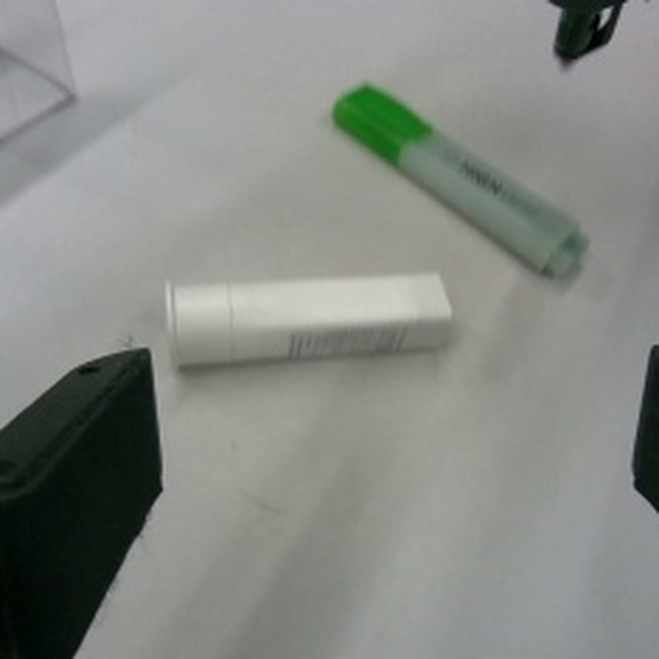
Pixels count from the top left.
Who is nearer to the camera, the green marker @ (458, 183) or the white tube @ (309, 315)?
The white tube
